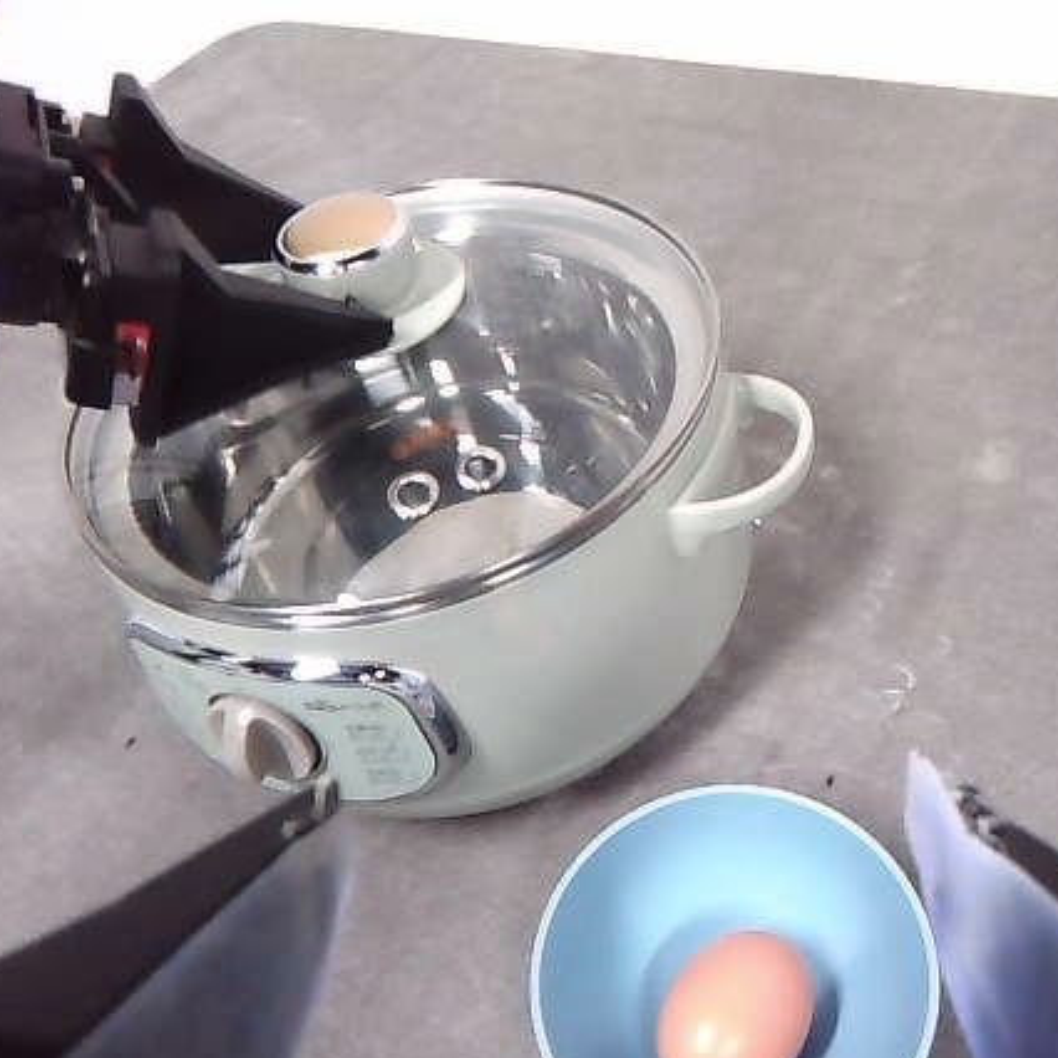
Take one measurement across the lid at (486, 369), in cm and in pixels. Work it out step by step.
Actual size ≈ 22.5 cm
Endpoints: (151, 597), (675, 241)
Size in the image = √((675 − 151)² + (597 − 241)²) = 633 px
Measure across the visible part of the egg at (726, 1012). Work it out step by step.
Actual size ≈ 4.2 cm
Endpoints: (673, 986), (800, 1050)
Size in the image = √((800 − 673)² + (1050 − 986)²) = 142 px
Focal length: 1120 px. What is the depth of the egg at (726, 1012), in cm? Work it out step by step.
Depth = focal length × actual size / size in the image = 1120 × 4.2 / 142 = 33.1 cm
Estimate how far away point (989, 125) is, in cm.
71.4
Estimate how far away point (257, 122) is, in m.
0.864
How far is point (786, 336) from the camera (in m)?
0.608
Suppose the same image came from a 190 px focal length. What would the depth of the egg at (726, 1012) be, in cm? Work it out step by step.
Depth = focal length × actual size / size in the image = 190 × 4.2 / 142 = 5.6 cm
